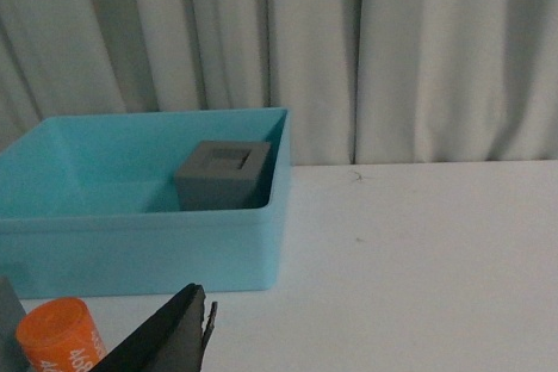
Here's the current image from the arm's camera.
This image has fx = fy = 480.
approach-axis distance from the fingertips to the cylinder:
151 millimetres.
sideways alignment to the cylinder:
Left by 202 millimetres.
